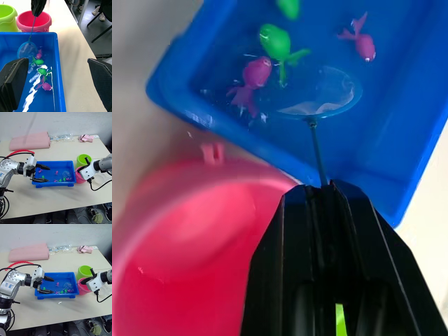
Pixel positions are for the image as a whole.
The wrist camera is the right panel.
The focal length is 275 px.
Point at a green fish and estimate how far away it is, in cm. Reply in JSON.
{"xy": [277, 43], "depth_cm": 18.0}
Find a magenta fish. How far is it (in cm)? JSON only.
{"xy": [256, 72], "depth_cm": 18.1}
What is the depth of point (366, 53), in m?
0.230
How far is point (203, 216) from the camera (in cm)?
18.7
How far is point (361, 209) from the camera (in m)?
0.069
